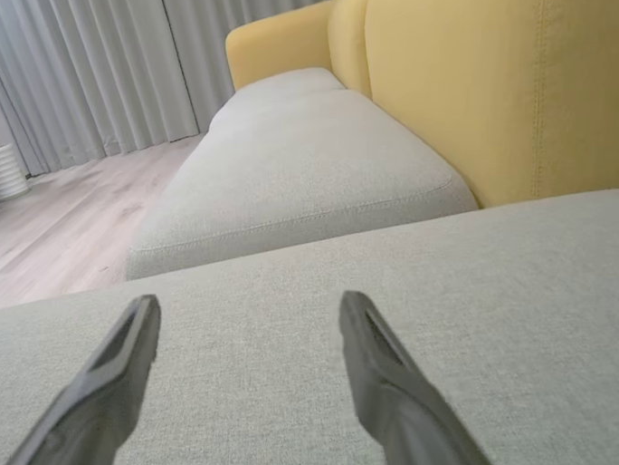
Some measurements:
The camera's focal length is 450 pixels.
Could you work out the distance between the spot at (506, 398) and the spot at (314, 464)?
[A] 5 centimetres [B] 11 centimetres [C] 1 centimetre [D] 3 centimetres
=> B
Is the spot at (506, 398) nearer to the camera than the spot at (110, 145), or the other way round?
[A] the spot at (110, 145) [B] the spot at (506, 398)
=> B
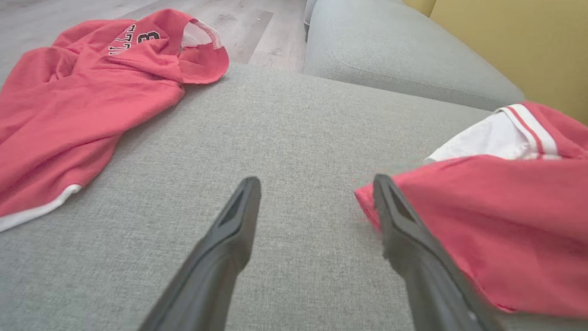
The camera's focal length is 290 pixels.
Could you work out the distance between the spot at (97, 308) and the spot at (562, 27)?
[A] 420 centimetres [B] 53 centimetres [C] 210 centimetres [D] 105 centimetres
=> D
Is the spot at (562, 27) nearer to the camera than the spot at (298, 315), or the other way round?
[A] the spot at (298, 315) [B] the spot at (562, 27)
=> A
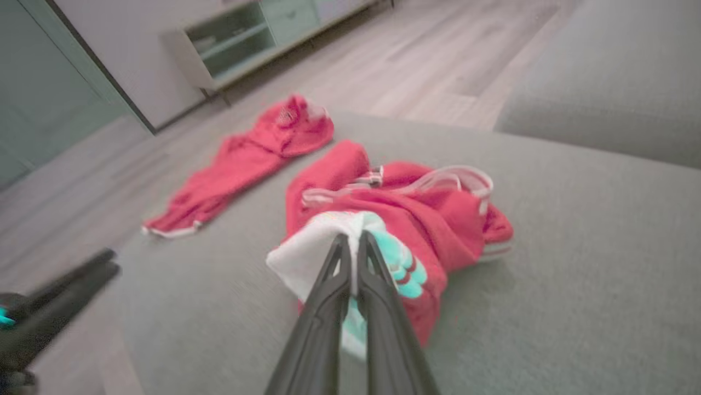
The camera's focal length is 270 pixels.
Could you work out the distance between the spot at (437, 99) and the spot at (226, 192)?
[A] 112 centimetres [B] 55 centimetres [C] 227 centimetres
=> A
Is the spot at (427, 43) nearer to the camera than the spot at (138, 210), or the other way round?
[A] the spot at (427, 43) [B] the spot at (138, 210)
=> B
